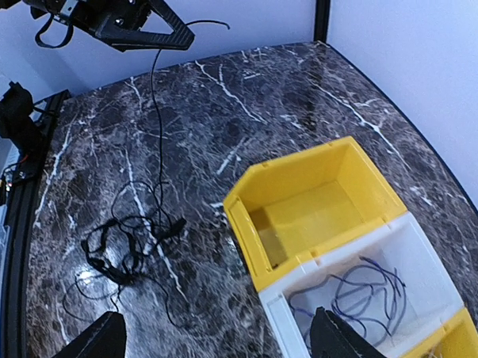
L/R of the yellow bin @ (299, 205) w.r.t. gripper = Right.
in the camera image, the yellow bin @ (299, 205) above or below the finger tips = Above.
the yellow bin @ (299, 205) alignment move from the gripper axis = Right: 4.2 inches, down: 3.2 inches.
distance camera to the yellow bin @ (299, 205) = 13.7 inches.
